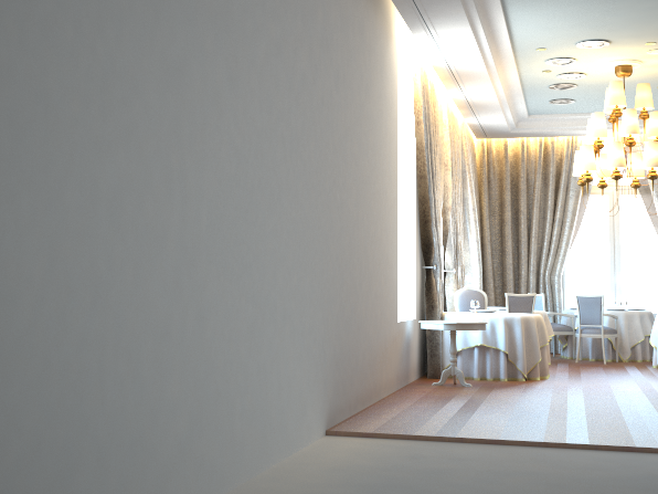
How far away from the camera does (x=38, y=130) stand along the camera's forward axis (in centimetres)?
363

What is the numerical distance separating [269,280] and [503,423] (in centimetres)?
311

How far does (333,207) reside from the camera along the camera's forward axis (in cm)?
830

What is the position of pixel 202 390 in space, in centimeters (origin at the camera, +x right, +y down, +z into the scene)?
(-68, 77, 533)

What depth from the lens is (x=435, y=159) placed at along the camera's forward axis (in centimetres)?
1333

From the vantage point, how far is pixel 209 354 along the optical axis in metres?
5.42

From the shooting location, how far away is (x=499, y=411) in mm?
9467

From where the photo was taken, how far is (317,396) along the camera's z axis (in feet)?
25.4

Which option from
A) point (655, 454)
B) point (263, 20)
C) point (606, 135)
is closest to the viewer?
point (263, 20)

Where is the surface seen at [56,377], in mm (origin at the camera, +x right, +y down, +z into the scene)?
(-1054, 503, 3802)

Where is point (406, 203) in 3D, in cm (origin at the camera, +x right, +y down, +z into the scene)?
(101, -57, 1280)

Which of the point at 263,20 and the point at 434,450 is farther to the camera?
the point at 434,450

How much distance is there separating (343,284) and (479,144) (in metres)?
11.0

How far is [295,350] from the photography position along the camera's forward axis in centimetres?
713

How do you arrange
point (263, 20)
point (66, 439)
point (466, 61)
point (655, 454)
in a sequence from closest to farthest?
point (66, 439) → point (263, 20) → point (655, 454) → point (466, 61)

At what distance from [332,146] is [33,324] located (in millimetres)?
4909

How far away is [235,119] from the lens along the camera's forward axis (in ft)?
19.1

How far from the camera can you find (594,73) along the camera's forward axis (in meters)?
14.3

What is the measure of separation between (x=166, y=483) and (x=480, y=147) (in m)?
15.0

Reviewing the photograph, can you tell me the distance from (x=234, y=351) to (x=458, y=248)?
10.1 m

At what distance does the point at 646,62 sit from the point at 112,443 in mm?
11292

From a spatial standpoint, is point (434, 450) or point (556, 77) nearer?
point (434, 450)
